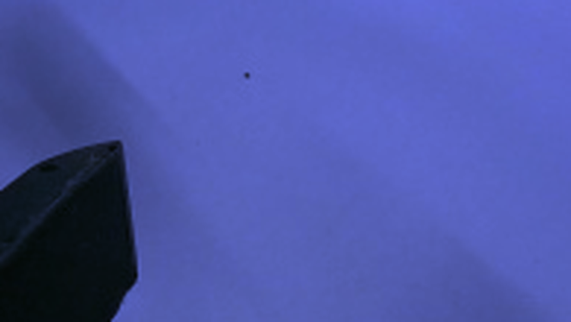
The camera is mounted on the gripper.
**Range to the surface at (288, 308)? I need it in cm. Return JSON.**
{"estimate_cm": 15.5}

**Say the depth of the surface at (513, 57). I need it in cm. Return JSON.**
{"estimate_cm": 18.2}

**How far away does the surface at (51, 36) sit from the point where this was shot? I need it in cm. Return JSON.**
{"estimate_cm": 22.0}

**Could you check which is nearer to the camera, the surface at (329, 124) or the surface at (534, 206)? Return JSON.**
{"estimate": "surface at (534, 206)"}

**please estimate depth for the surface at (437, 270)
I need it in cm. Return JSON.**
{"estimate_cm": 15.2}

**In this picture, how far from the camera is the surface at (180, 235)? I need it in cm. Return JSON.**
{"estimate_cm": 17.1}

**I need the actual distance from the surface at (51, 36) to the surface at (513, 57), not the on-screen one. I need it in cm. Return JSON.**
{"estimate_cm": 15.0}

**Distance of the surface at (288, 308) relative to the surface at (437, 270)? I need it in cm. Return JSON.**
{"estimate_cm": 3.7}

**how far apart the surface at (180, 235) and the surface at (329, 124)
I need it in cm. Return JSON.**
{"estimate_cm": 5.0}

